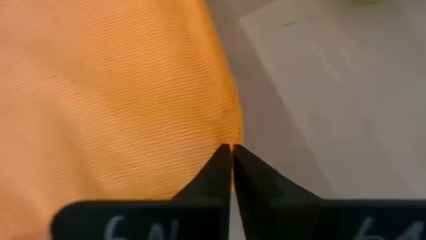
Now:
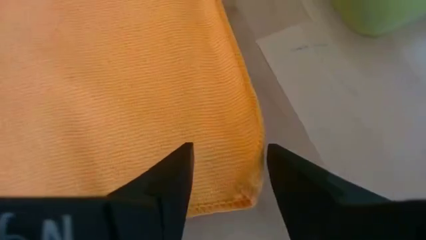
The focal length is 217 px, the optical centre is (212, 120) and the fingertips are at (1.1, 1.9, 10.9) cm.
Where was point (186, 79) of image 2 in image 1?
[166, 72]
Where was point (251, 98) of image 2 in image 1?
[229, 87]
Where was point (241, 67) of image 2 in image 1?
[221, 55]
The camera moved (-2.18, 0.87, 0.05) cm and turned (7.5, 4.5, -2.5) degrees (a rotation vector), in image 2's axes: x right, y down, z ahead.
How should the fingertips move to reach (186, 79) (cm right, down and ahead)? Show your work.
Same point in image 1: (166, 72)
Lens distortion: small
Corrected for the turn = (166, 72) rotated by (-7.5, -4.5, 2.5) degrees = (151, 98)
Parallax in x = 151 - 186 = -35 px
Pixels from centre = 151 - 212 = -61 px
Depth = (focal length × move right - pixels from centre × move ahead) / parallax = (217 × (-2.18) - (-61) × 0.05) / (-35) = (-473.06 - (-3.05)) / (-35) = -470.01 / (-35) = 13.4 cm
Right of the camera = (x - centre x) × depth / focal length = (186 - 212) × 13.4 / 217 = -1.6 cm
Down from the camera = (y - centre y) × depth / focal length = (79 - 120) × 13.4 / 217 = -2.5 cm
From the fingertips = (right, down, depth) - fingertips = (-1.6, -2.5, 13.4) - (1.1, 1.9, 10.9) = (-2.7, -4.4, 2.5) cm
Would the fingertips close on that exact spot? no
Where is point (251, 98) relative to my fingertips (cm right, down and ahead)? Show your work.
Same point in image 1: (229, 87)
Lens distortion: small
Corrected for the turn = (229, 87) rotated by (-7.5, -4.5, 2.5) degrees = (213, 116)
Parallax in x = 213 - 251 = -38 px
Pixels from centre = 213 - 212 = 1 px
Depth = (focal length × move right - pixels from centre × move ahead) / parallax = (217 × (-2.18) - 1 × 0.05) / (-38) = (-473.06 - 0.05) / (-38) = -473.11 / (-38) = 12.5 cm
Right of the camera = (x - centre x) × depth / focal length = (251 - 212) × 12.5 / 217 = 2.2 cm
Down from the camera = (y - centre y) × depth / focal length = (98 - 120) × 12.5 / 217 = -1.3 cm
From the fingertips = (right, down, depth) - fingertips = (2.2, -1.3, 12.5) - (1.1, 1.9, 10.9) = (1.1, -3.2, 1.6) cm
Would the fingertips close on that exact spot? no
